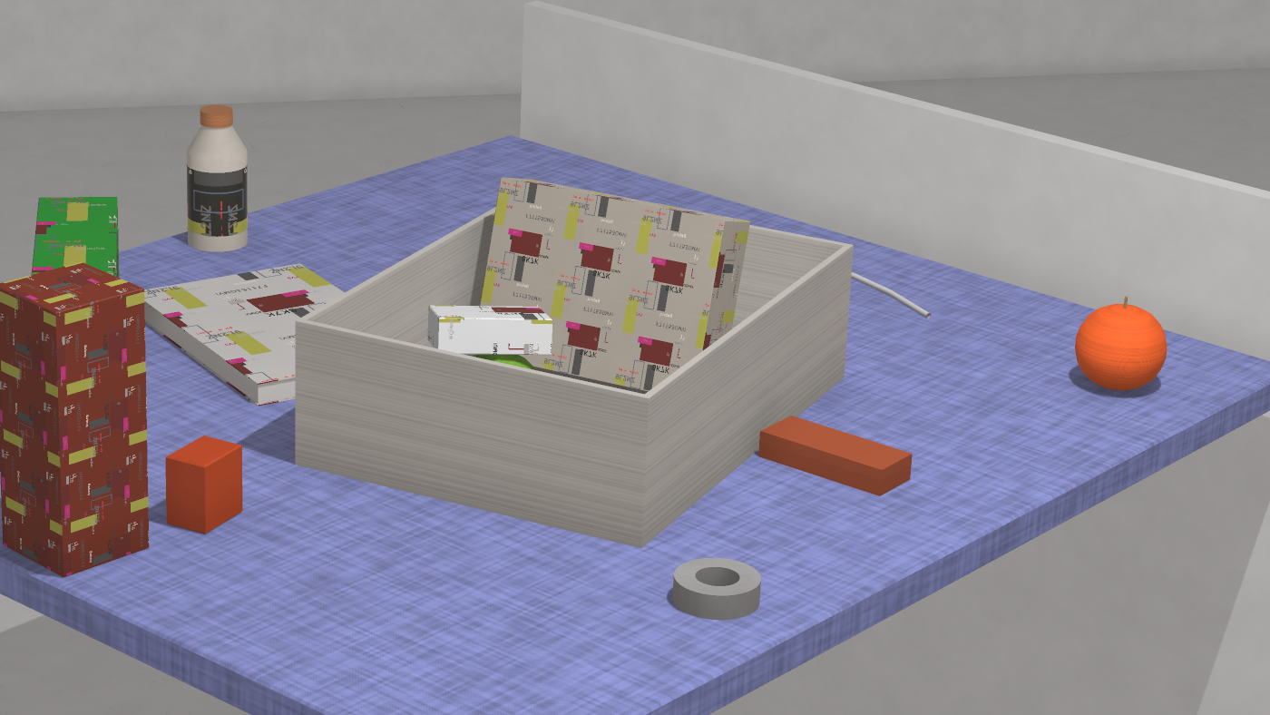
(1) Depth to the box near 614,278, please. Roughly is fine. Tell me briefly.
Solution: Looks like 2.5 m.
(2) What's the depth of the block near 835,455 in this frame? Roughly is fine. Tell me briefly.
Solution: 2.4 m or so.
(3) I want to know how far the spot at 573,459 is from the box near 614,278. Roughly is fine. Tell me briefly.
Solution: ~0.3 m
(4) Camera distance of the spot at 632,239? Roughly is fine. Tell me briefly.
Solution: 2.5 m.
(5) Range to the spot at 251,190? Roughly is fine. Tell me briefly.
Solution: About 5.1 m.
